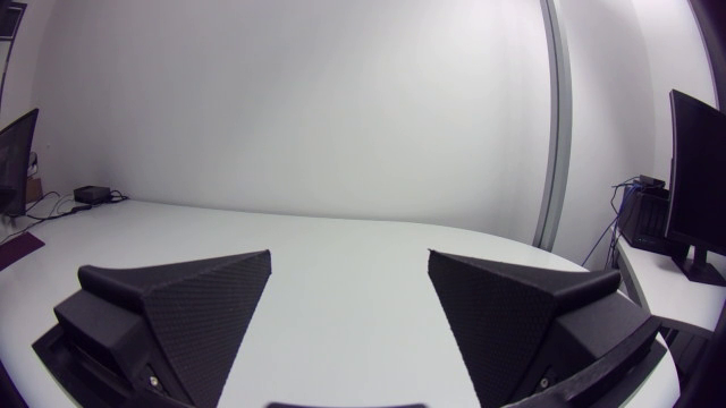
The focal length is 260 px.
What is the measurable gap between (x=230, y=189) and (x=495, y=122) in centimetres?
90.5

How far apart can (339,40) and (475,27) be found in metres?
0.459

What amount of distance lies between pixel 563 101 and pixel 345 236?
2.282 ft

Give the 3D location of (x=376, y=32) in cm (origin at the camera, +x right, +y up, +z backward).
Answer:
(6.9, 48.5, -68.3)

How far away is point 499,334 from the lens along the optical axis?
5.8 centimetres

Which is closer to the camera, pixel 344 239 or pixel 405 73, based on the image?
pixel 344 239

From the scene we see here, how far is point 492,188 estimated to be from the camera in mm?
784

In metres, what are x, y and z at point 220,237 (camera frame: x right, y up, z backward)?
(-0.331, -0.116, -0.577)

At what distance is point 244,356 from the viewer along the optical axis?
0.238m

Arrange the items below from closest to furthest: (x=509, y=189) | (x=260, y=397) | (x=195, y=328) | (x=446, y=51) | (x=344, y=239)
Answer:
(x=195, y=328)
(x=260, y=397)
(x=344, y=239)
(x=446, y=51)
(x=509, y=189)

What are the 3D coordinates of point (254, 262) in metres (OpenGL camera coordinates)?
(-0.037, -0.027, -0.090)

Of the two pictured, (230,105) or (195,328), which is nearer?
(195,328)

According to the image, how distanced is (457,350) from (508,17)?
1.006m

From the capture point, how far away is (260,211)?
0.816 meters

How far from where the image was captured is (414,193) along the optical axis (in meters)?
0.792

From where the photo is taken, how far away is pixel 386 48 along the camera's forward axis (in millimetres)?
695

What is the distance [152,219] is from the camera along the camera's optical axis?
63.6 cm

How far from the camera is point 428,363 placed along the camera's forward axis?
0.247 metres

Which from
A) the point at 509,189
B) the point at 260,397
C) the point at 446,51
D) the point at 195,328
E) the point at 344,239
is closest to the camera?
the point at 195,328

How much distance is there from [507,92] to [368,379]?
88.0 cm

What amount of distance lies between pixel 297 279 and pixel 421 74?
65.8 cm

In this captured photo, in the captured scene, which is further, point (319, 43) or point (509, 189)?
point (509, 189)

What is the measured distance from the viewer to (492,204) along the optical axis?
79.6 cm
